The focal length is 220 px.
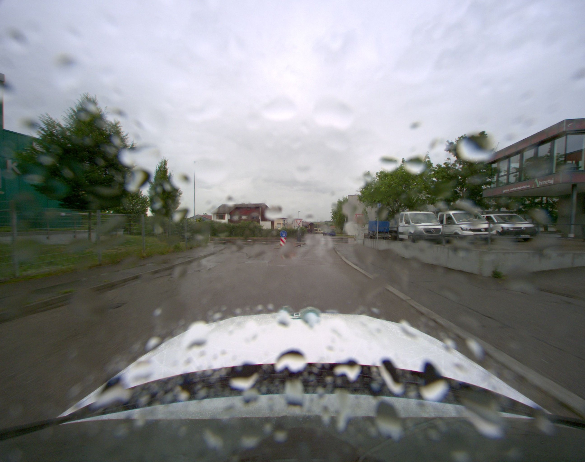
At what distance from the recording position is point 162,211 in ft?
57.1

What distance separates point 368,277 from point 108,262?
10.0m

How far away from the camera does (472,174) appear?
888 inches

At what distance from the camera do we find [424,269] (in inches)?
312

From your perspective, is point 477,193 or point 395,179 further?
point 477,193

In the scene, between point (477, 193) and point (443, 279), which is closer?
point (443, 279)

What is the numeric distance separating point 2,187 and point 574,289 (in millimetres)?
25001

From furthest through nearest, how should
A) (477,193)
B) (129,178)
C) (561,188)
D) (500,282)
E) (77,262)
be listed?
(477,193) → (561,188) → (129,178) → (77,262) → (500,282)

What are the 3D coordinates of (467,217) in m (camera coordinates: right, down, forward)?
(11.44, -0.79, 14.70)

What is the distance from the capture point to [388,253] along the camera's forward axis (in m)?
12.7

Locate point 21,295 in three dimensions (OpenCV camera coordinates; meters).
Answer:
(-6.02, 1.43, 4.78)

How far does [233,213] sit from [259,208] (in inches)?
290

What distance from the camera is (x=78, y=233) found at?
1278 centimetres

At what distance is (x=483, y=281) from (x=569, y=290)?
1458mm

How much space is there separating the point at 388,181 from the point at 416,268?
586 inches

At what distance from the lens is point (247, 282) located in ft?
21.3

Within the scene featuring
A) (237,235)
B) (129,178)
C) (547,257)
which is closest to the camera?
(547,257)

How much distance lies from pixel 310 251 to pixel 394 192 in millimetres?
10396

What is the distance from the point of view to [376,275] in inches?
279

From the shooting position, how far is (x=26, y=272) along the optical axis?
652cm

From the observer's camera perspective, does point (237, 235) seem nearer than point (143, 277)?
No

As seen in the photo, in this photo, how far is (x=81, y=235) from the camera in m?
12.9

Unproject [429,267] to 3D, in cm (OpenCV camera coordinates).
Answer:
(495, 140, 816)
